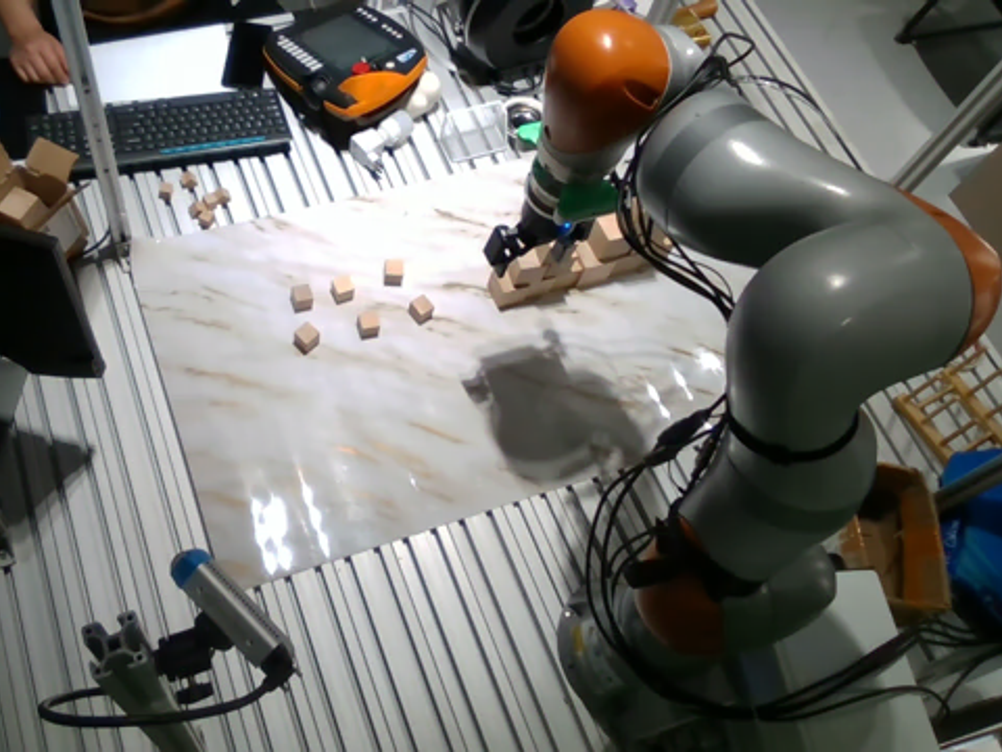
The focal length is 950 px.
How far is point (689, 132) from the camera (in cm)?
85.3
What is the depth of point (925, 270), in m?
0.70
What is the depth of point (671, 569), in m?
0.95
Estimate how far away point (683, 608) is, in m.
0.94
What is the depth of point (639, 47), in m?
0.95
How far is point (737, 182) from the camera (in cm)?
81.9
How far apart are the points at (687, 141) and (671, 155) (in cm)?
1.9
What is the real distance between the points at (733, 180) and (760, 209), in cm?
3.4
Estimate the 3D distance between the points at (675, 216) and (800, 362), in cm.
21.1
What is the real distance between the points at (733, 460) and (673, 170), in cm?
27.1
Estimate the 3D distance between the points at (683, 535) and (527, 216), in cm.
47.1
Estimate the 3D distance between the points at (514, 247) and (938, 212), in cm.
57.6
